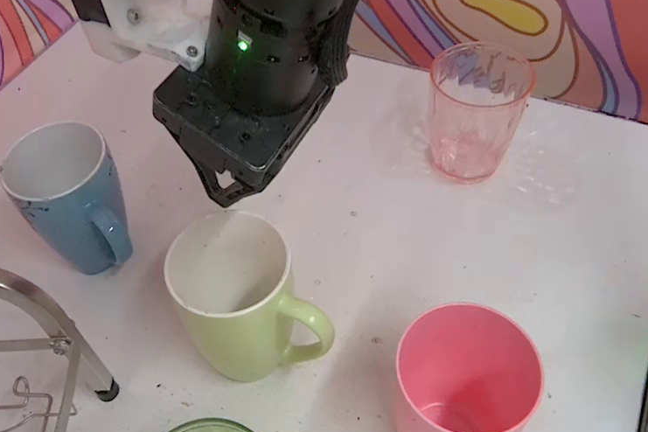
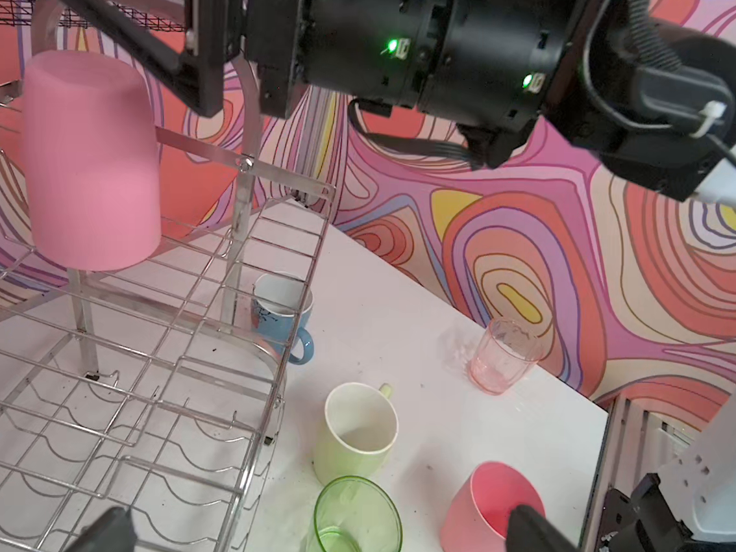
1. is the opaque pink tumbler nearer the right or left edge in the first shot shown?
Right.
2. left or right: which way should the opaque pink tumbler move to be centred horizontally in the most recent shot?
Right.
